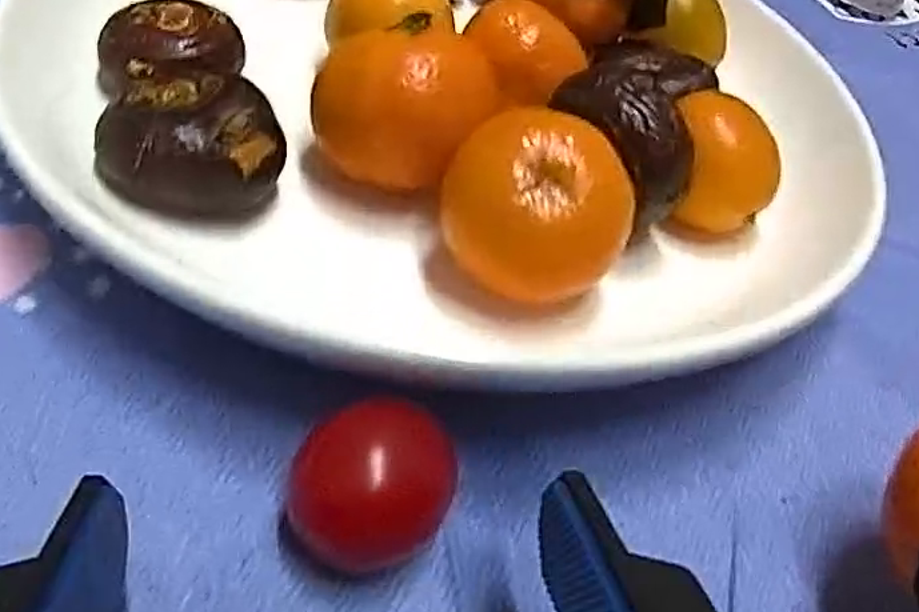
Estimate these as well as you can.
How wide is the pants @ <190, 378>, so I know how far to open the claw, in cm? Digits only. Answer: Not in view
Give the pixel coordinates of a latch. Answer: Not in frame
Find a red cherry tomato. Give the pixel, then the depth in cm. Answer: <371, 486>, 12.8 cm
